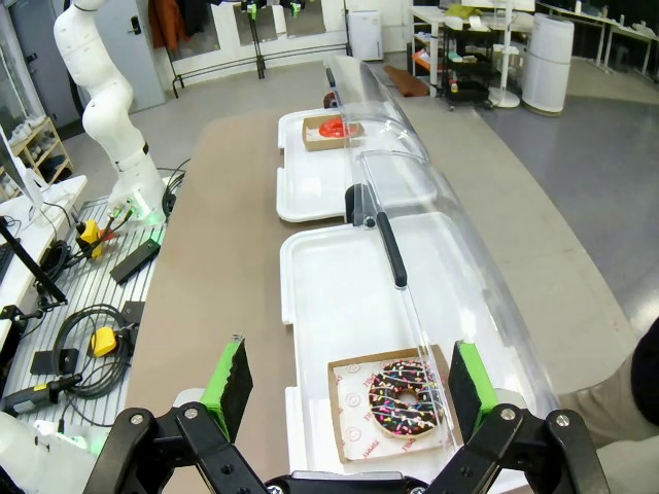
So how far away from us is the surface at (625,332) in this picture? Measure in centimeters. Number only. 131.8
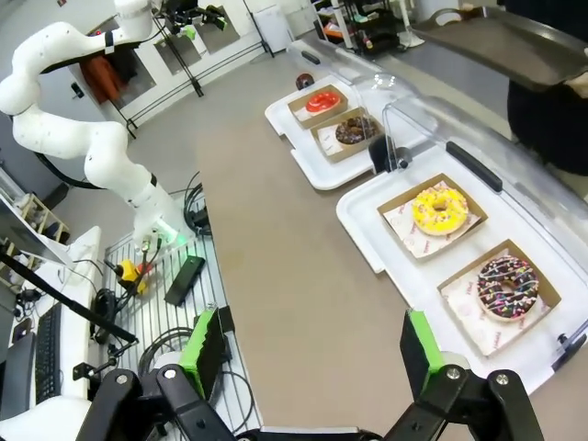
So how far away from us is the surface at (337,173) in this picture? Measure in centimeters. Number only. 68.8
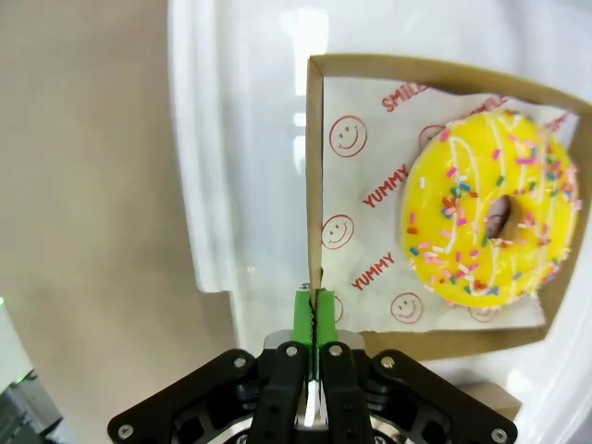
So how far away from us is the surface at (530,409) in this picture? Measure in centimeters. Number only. 20.6
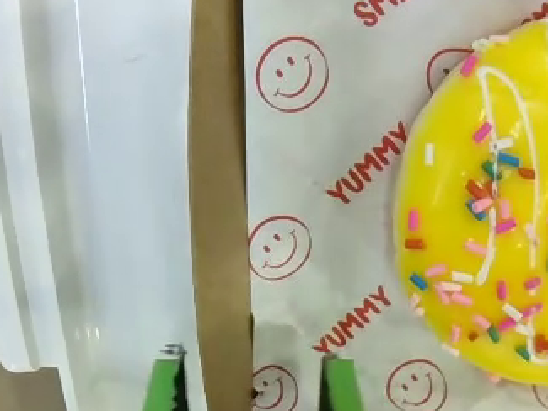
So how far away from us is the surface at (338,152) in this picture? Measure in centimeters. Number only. 15.2
